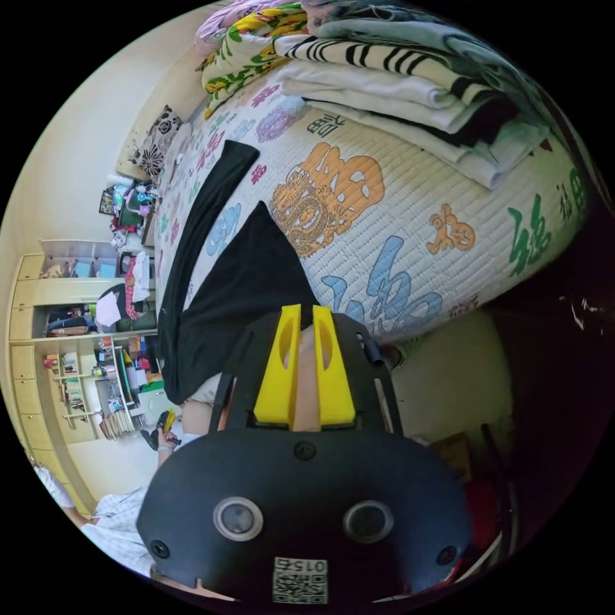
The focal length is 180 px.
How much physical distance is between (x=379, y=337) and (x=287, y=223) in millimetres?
219

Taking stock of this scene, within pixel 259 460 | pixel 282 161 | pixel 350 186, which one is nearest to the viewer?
pixel 259 460

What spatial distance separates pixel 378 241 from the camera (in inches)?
7.42

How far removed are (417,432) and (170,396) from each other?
3.886 feet

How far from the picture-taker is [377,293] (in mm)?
201

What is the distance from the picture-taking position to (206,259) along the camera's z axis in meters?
0.409

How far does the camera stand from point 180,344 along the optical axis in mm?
578

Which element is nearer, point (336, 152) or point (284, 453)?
point (284, 453)

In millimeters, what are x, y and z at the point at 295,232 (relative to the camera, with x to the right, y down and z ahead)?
(-21, -117, 251)

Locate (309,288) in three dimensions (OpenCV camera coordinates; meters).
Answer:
(-0.001, -0.031, 0.243)

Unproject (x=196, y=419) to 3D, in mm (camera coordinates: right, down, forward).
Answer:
(-450, 431, 556)

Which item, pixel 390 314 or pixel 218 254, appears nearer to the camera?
pixel 390 314

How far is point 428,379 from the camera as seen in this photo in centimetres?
54.1

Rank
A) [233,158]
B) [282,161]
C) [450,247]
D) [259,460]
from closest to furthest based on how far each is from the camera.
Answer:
[259,460], [450,247], [282,161], [233,158]

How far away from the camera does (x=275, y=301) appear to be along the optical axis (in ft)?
0.910

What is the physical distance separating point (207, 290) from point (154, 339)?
2445mm

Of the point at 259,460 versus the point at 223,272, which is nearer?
the point at 259,460

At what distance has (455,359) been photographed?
0.492 metres

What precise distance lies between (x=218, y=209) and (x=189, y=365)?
1.642ft

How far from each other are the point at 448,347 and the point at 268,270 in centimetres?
62.1

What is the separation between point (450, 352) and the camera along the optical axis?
0.500 metres

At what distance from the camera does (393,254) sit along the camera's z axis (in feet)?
0.601

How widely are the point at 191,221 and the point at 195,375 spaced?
0.498m
